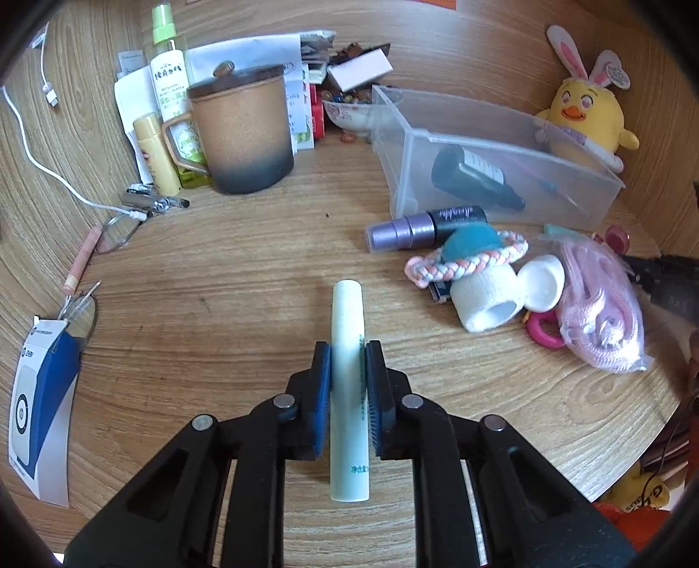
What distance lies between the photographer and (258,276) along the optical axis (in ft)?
0.553

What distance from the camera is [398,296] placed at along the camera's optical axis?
0.159m

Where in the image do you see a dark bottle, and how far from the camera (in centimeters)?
[472,174], 17.0 centimeters

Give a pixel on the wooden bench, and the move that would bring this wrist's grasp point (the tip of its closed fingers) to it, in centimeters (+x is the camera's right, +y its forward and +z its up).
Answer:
(245, 279), offset (-6.8, 3.6, 3.7)

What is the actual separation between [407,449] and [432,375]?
0.236 feet

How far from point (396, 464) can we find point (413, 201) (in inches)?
6.64

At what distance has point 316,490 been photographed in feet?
0.305

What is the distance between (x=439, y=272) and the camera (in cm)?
13.5

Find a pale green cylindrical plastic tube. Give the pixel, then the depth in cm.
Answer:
[348, 331], 11.8 cm

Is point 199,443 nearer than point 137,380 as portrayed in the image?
Yes

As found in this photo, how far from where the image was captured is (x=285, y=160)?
229 millimetres

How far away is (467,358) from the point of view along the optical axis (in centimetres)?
13.3

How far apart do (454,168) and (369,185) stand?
90mm

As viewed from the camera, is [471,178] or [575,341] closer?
[575,341]

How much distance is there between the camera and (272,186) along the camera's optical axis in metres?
0.238

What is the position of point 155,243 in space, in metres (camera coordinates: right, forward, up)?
(-0.173, 0.193, 0.036)

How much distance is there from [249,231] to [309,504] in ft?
0.611

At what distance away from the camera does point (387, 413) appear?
0.223 ft

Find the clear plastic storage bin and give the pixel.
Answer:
(581, 196)

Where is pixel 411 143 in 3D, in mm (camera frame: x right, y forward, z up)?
(38, 147, 86)

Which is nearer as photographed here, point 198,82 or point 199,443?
point 199,443
